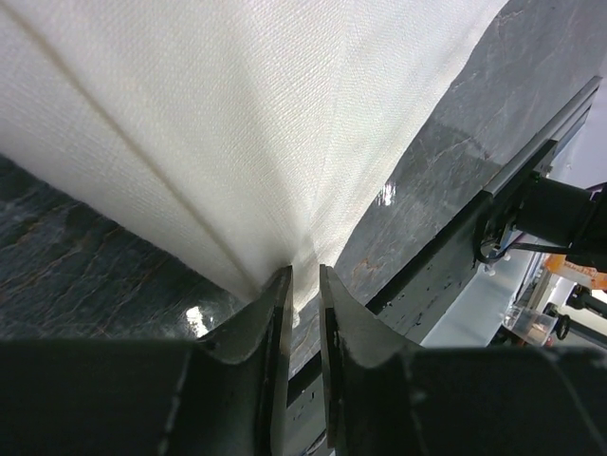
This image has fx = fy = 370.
> In this image, which is closer: pixel 328,135 or pixel 511,147? Reply in plain English.
Pixel 328,135, by the look of it.
> What's the range from the camera to pixel 153,143? Reply in plain English.
Roughly 9.5 cm.
> How far into the scene is pixel 379,333, counting from the camera? Reply in plain English.
The camera is 8.4 cm from pixel 379,333.
> how far away is pixel 511,147 from pixel 353,40
Reply in plain English.
Straight line: 27.2 cm.
> Is pixel 359,131 farther from the camera than pixel 223,334, or is it the other way around? Reply in plain English.
Pixel 359,131 is the farther one.
> Depth estimate for pixel 353,40, please. Reply in plain English.
Around 12.7 cm.
